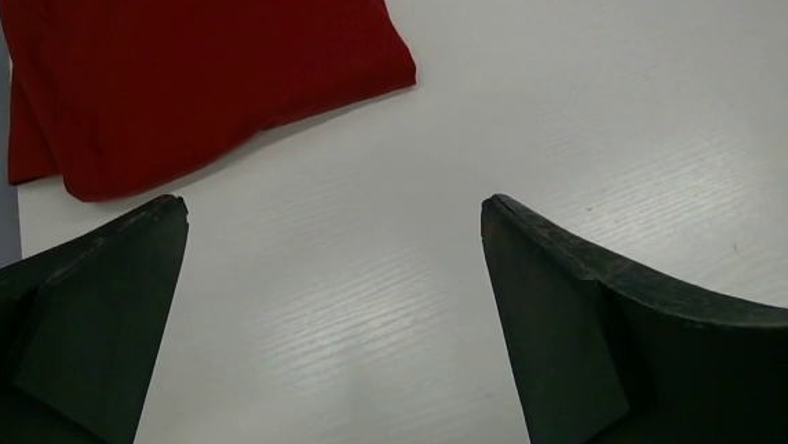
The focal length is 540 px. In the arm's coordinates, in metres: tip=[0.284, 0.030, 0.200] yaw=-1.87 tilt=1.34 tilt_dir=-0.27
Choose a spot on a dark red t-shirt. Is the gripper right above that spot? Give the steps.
Dark red t-shirt: pixel (166, 40)
Spot straight below the gripper: (390, 310)
Offset right in the picture ≈ -0.153 m
Offset up in the picture ≈ 0.187 m
Picture right, in the arm's axes = (cos(yaw), sin(yaw)) = (cos(-1.87), sin(-1.87)) = (-0.295, -0.956)
Picture up, in the arm's axes = (-sin(yaw), cos(yaw)) = (0.956, -0.295)
Move = offset right · picture right + offset up · picture up = -0.153 · (-0.295, -0.956) + 0.187 · (0.956, -0.295) = (0.224, 0.091) m
New position = tip + move = (0.284, 0.030) + (0.224, 0.091) = (0.508, 0.121) m
Distance to move = √(0.224² + 0.091²) = 0.242 m
Lined up (within 0.02 m)? 0.242 ≥ 0.02, so no
